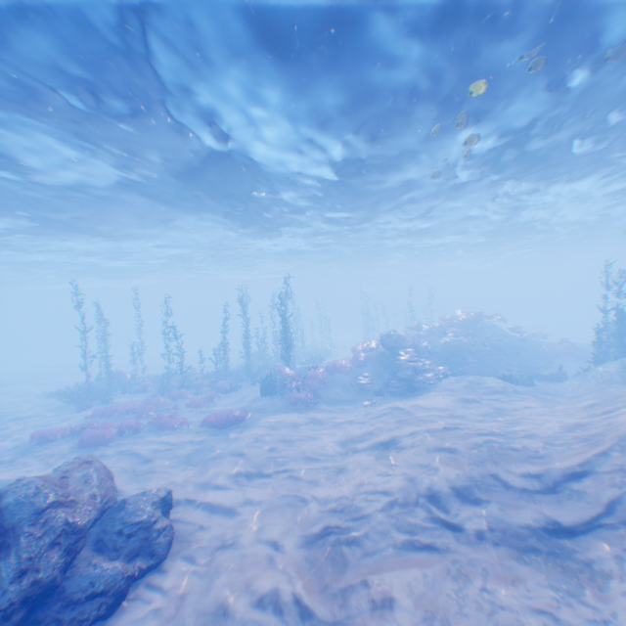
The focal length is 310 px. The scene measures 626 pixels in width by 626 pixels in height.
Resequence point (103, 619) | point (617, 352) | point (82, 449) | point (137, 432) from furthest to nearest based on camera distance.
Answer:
1. point (617, 352)
2. point (137, 432)
3. point (82, 449)
4. point (103, 619)

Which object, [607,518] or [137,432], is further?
[137,432]

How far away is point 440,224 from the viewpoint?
2872 cm

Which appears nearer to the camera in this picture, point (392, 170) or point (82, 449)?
point (82, 449)

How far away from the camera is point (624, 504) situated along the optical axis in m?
6.07

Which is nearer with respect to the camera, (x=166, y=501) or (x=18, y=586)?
(x=18, y=586)

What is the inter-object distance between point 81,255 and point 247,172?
87.3 feet

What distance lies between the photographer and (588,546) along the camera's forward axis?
577 centimetres

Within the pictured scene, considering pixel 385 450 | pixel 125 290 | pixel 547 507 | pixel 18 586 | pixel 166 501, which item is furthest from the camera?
pixel 125 290

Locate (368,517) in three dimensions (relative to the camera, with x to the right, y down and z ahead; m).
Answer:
(1.32, 4.91, 7.50)

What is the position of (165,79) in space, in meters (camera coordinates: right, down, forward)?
(-4.40, -6.97, 9.35)

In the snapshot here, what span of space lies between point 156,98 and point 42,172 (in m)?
8.68

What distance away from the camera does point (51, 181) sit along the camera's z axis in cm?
1544

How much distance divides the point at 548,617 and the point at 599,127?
1779 cm

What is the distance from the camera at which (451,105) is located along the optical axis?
449 inches

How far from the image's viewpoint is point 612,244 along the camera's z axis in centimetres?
4684

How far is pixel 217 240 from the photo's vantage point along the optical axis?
29.4m

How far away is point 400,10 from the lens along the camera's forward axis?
7.61 metres

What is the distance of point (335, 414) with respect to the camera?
1648 cm

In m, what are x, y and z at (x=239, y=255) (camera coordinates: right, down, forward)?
(-8.92, -6.91, 37.81)

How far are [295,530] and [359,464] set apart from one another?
3.22 meters

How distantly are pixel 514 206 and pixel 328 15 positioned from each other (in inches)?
907

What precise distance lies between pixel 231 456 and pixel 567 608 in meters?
10.3
